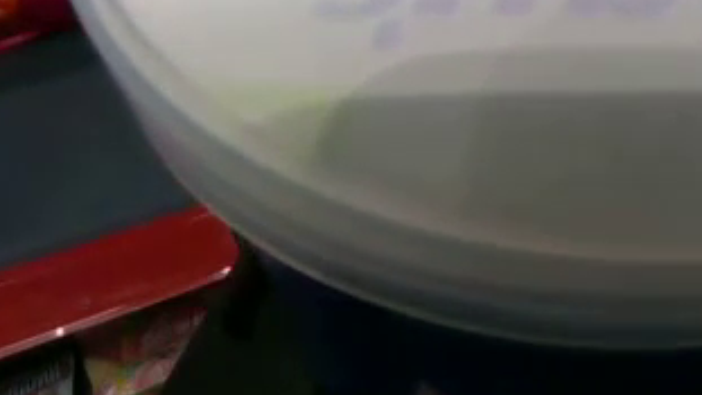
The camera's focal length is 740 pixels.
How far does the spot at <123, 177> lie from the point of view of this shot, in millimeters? 385 mm.
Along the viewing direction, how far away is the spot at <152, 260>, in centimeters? 36.3 cm.
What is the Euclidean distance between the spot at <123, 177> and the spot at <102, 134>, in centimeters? 4.2 cm.
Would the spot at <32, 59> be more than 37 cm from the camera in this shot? Yep.
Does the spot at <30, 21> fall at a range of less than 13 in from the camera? Nope.
